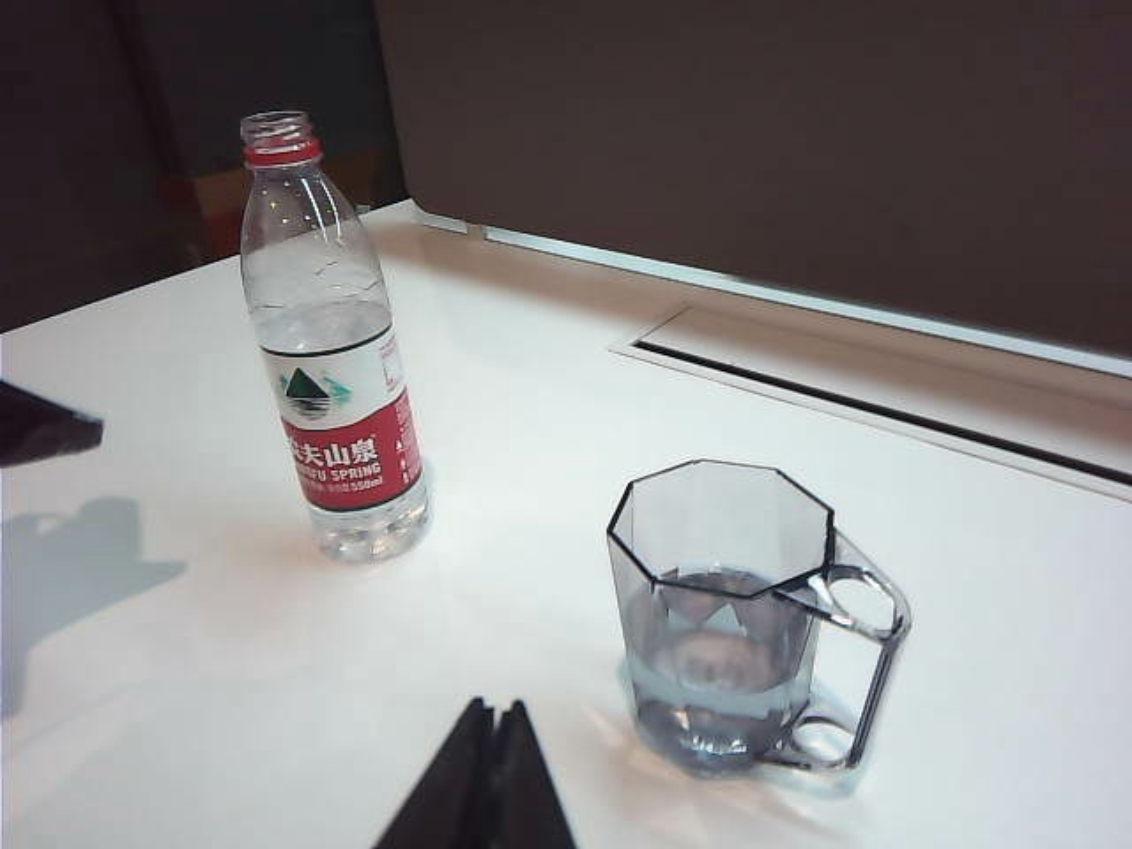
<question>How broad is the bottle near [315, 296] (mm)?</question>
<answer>~62 mm.</answer>
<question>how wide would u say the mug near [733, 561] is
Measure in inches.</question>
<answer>~3.8 in.</answer>
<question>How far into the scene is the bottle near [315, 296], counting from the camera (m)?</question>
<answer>~0.361 m.</answer>
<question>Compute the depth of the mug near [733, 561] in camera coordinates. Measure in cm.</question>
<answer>~33.9 cm.</answer>
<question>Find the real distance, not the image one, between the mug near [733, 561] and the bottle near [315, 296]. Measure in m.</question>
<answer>~0.217 m.</answer>
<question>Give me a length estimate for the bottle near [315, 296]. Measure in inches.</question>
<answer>~8.9 in.</answer>
